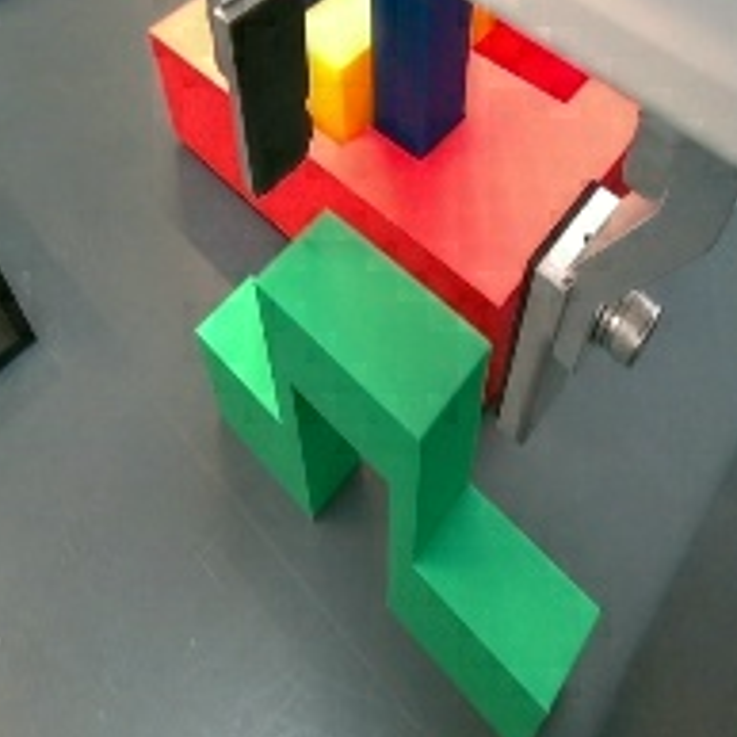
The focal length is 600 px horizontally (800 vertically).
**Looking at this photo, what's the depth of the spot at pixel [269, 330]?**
179 mm

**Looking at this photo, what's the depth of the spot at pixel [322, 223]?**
179 mm

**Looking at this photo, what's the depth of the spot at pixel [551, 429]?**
262 mm

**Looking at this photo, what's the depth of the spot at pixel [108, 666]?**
218 mm

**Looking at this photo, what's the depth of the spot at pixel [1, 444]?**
265 mm

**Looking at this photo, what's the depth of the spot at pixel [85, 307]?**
302 mm

